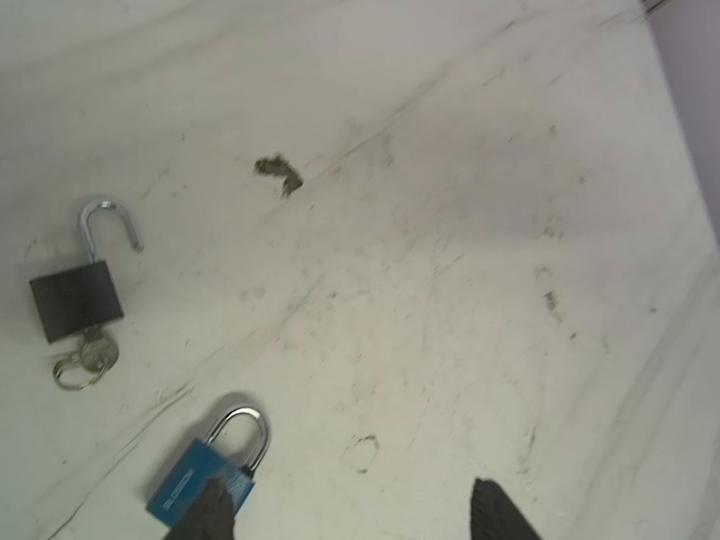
the blue padlock located at (200,464) left-right offset relative to the gripper: 73 millimeters left.
sideways alignment to the black padlock located at (77,300): 128 millimeters left.
the blue padlock located at (200,464) depth along approach from the fingertips: 87 millimeters.
